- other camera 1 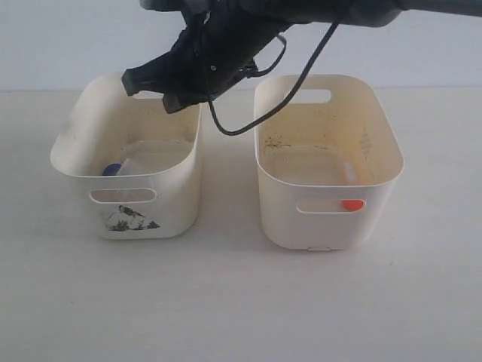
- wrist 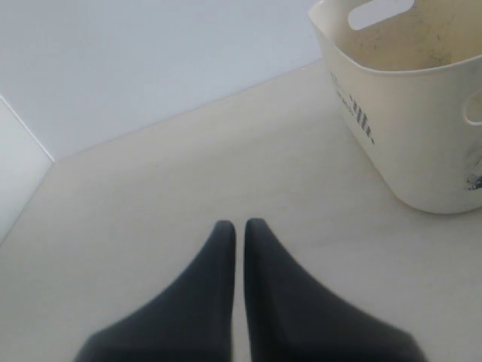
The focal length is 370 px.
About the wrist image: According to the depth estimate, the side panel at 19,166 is 68.0 centimeters from the camera.
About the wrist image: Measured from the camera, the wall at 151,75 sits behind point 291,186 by 24.0 centimeters.
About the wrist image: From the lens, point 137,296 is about 39.0 centimeters away.
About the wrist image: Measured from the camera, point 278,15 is 61.6 centimeters away.
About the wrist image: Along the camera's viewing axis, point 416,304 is 27.6 centimeters out.
